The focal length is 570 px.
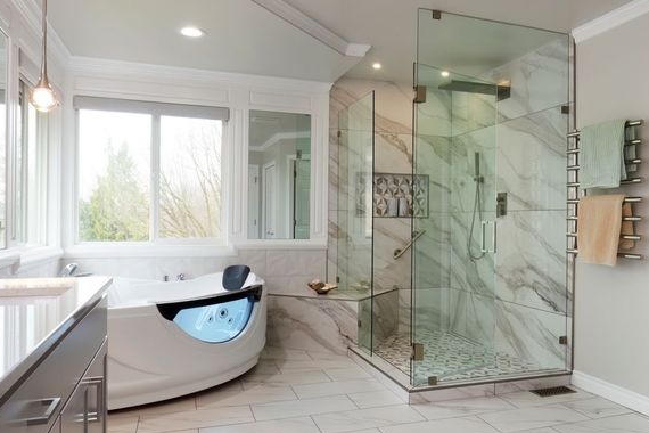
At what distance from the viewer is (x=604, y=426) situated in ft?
9.74

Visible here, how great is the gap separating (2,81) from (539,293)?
352 centimetres

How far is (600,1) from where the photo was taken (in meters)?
3.26

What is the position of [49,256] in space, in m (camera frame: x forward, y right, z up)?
(4.34, -1.92, -0.29)

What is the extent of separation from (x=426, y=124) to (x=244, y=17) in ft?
4.46

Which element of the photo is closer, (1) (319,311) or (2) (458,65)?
(2) (458,65)

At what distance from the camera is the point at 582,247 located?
344cm

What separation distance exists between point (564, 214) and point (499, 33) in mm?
1316

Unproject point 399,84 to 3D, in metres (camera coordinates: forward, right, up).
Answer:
(5.56, 0.75, 1.29)

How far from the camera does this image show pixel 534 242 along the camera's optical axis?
394 centimetres

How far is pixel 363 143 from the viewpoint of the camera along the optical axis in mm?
5053

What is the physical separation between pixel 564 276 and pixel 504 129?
1.15 m

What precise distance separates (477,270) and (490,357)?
67cm

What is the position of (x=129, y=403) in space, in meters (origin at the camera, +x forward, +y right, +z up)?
(3.47, -1.11, -1.09)

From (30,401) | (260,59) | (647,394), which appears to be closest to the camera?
(30,401)

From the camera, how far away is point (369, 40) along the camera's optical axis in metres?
4.27

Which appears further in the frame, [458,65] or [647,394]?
[458,65]

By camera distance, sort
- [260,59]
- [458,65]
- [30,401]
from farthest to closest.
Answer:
[260,59] → [458,65] → [30,401]

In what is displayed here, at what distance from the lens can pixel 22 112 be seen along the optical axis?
385 cm

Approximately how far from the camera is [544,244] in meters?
3.88

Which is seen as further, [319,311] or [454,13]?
[319,311]

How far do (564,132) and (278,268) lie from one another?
2759 millimetres

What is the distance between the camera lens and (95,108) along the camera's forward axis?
489cm
